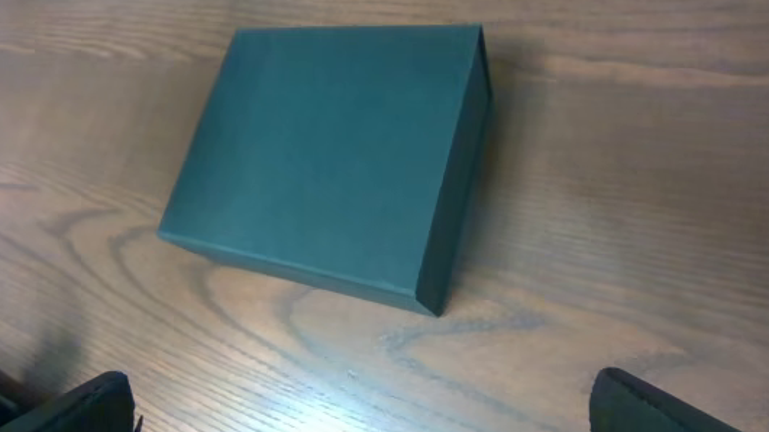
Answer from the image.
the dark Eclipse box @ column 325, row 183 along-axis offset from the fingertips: 9 in
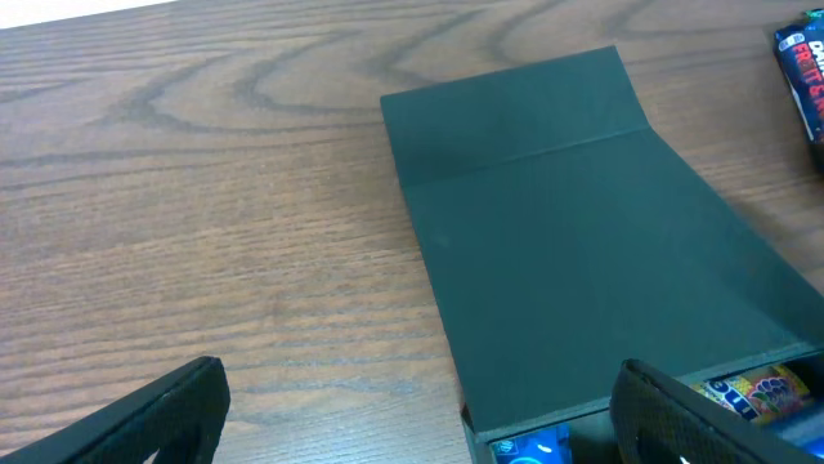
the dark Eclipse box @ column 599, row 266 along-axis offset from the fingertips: 6 in
